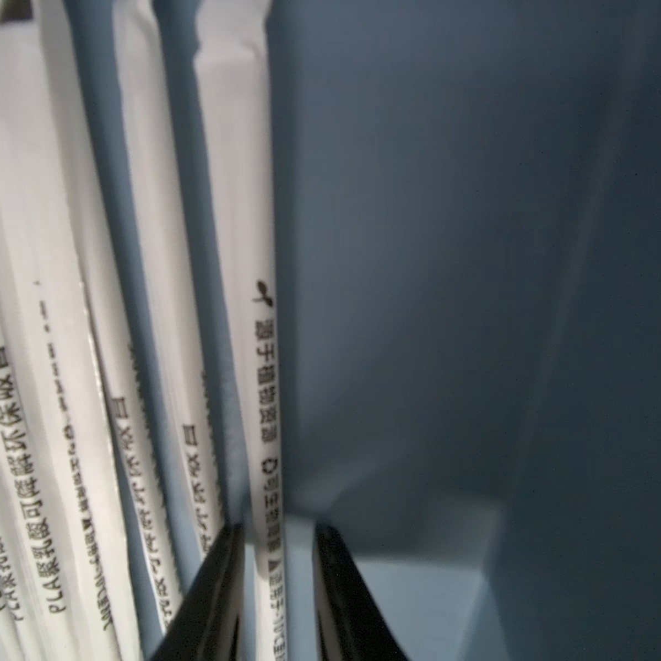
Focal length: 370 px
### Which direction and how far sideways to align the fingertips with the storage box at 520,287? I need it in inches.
1.6 inches to the right

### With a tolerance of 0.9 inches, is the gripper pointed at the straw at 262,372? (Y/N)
N

